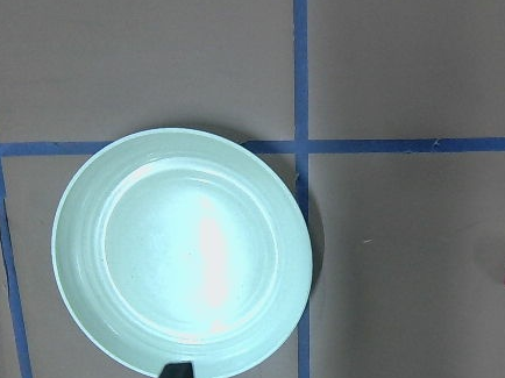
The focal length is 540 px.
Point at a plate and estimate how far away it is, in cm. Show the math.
Location: (183, 245)
Endpoints: (51, 238), (311, 269)
Apparent span = √((311 − 51)² + (269 − 238)²) = 262 px
True span ≈ 19.6 cm
Depth = focal length × true span / apparent span = 540 × 19.6 / 262 = 40.4 cm
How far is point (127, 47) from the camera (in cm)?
39.3
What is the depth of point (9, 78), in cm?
40.2
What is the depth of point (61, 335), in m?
0.45
